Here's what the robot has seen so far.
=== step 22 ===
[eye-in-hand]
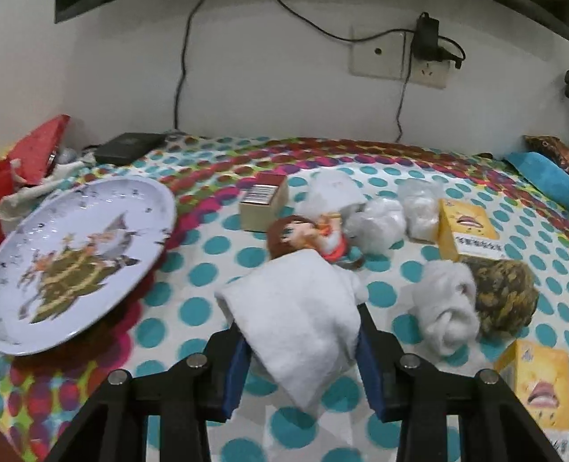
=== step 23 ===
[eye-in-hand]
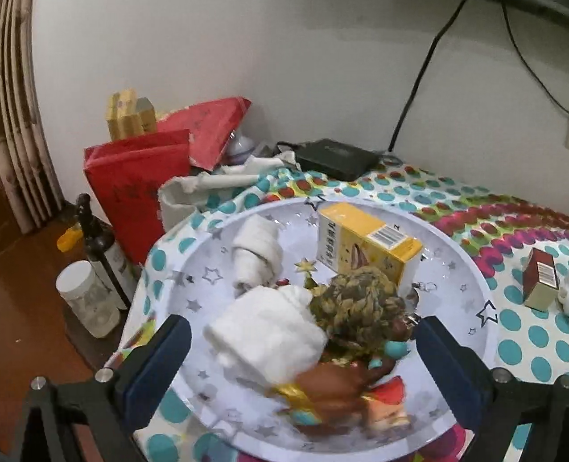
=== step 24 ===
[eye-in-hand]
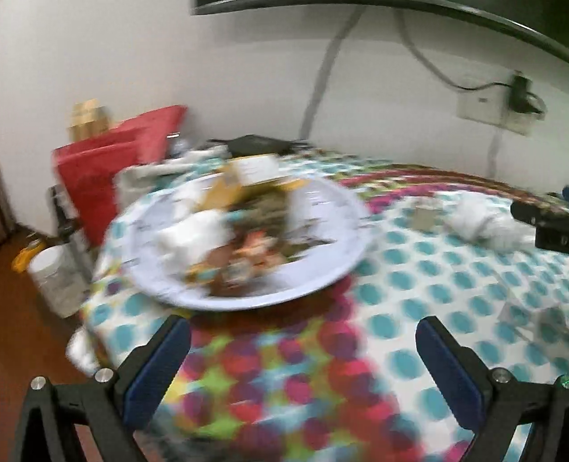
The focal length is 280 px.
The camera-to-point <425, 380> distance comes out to 14 cm.
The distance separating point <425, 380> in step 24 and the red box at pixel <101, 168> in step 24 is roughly 49 cm.
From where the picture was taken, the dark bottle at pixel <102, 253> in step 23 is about 33 cm away.
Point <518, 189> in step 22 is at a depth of 32 cm.
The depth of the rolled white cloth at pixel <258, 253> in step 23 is 21 cm.
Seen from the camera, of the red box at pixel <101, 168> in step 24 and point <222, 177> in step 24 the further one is the red box at pixel <101, 168> in step 24.
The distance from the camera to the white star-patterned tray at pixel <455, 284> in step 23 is 20 cm.
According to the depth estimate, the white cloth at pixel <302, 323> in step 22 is 10 cm from the camera.
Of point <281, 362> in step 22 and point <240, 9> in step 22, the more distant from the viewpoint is point <240, 9> in step 22.
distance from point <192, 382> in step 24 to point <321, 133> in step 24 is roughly 50 cm
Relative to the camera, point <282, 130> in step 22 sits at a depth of 45 cm.
